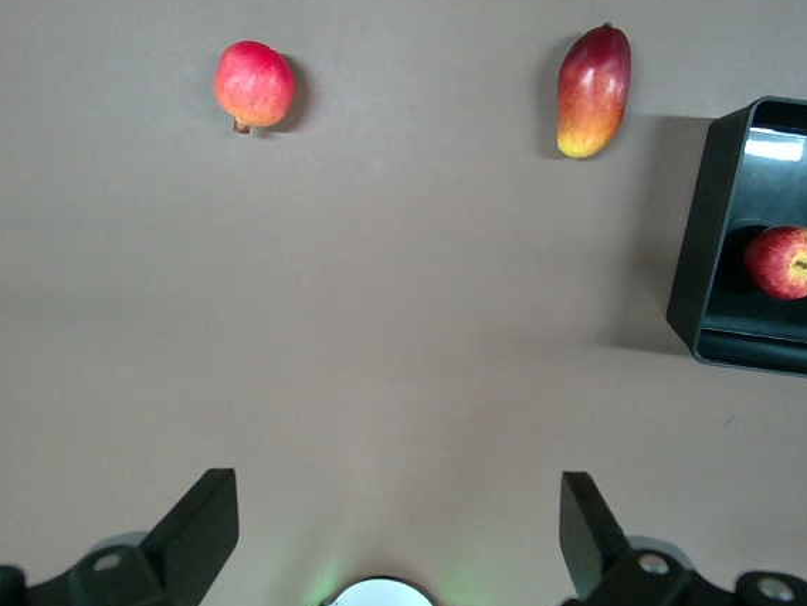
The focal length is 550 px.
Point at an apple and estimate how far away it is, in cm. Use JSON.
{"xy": [789, 263], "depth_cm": 52.5}
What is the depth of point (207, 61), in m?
0.579
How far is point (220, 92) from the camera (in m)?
0.528
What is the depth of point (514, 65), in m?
0.562
